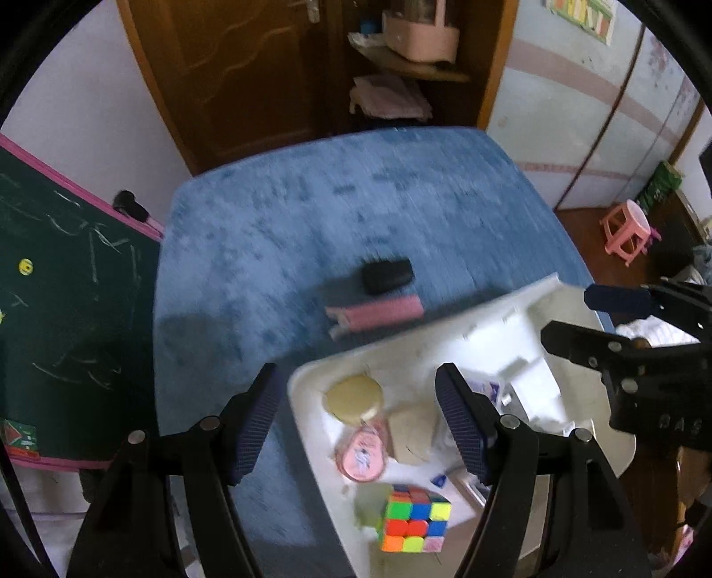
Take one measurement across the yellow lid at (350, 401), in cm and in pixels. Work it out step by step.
Real size: about 5.5 cm
Opposite edges: (329, 413), (380, 385)
Apparent size = sqrt((380 - 329)^2 + (413 - 385)^2) = 58 px
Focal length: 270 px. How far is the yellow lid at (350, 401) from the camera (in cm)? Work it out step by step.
Distance = focal length * real size / apparent size = 270 * 5.5 / 58 = 25.6 cm
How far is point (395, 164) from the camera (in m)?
0.413
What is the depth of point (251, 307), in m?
0.314
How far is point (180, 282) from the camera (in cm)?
33.1
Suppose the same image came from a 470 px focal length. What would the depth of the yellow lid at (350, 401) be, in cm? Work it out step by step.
Distance = focal length * real size / apparent size = 470 * 5.5 / 58 = 44.6 cm
